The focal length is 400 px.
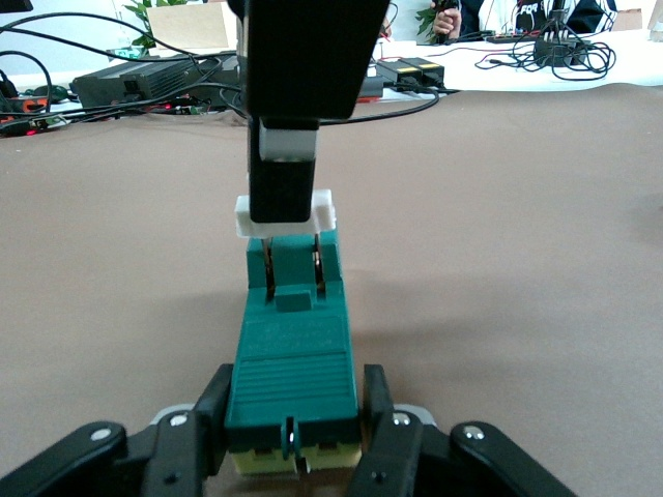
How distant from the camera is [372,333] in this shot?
0.635 feet

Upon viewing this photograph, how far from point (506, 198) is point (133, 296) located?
0.264 meters

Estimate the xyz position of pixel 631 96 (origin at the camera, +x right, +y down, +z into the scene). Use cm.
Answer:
(38.2, -20.1, 51.2)

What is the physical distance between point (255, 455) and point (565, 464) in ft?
0.344

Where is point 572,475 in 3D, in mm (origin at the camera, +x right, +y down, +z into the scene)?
(79, 74, 133)

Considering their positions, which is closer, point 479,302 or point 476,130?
point 479,302

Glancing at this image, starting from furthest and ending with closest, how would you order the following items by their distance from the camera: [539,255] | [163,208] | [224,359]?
1. [163,208]
2. [539,255]
3. [224,359]

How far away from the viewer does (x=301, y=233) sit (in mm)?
162

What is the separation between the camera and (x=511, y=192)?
30.9 cm

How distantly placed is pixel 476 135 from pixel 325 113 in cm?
34.9

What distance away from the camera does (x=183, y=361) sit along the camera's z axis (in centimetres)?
18.7

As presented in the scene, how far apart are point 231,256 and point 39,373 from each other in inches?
4.58

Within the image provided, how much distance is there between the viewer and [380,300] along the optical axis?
214 millimetres

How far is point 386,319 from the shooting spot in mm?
201

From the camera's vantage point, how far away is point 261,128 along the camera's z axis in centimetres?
12.9

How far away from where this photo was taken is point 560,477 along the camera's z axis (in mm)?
132

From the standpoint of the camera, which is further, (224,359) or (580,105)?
(580,105)

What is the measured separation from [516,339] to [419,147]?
0.869 feet

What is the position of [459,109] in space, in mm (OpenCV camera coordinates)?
(161, -186, 515)

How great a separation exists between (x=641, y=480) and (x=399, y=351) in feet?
0.305

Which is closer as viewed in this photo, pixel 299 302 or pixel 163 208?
pixel 299 302

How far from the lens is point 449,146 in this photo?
1.319ft

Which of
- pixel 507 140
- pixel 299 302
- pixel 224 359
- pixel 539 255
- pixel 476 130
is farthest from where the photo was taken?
pixel 476 130
